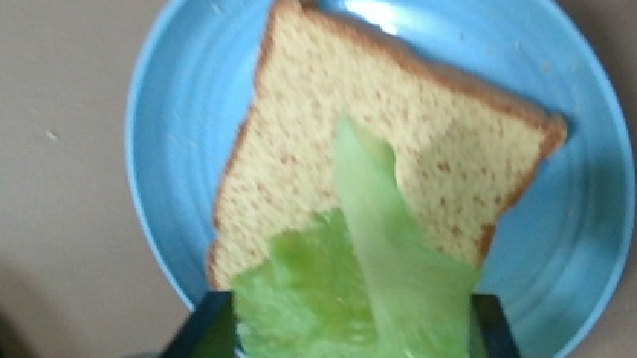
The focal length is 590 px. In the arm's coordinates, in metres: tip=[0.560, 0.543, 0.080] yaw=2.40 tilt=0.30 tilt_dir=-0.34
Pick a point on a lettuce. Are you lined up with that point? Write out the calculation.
Lettuce: at (352, 311)
Where the gripper would land: (356, 320)
Offset right in the picture ≈ -0.002 m
Offset up in the picture ≈ 0.001 m
Picture right, in the arm's axes = (cos(yaw), sin(yaw)) = (cos(2.40), sin(2.40)) = (-0.737, 0.675)
Picture up, in the arm's axes = (-sin(yaw), cos(yaw)) = (-0.675, -0.737)
Move = offset right × picture right + offset up × picture up = -0.002 × (-0.737, 0.675) + 0.001 × (-0.675, -0.737) = (0.001, -0.002) m
Target = tip + move = (0.560, 0.543) + (0.001, -0.002) = (0.561, 0.541) m
Length of the move = √(0.001² + (-0.002)²) = 0.002 m
Lined up (within 0.02 m)? 0.002 < 0.02, so yes
